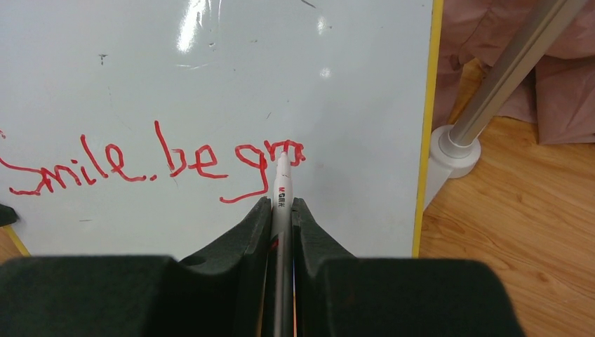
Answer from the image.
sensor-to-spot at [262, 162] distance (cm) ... 22.8
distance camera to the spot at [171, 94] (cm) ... 20.3
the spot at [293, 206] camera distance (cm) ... 13.2
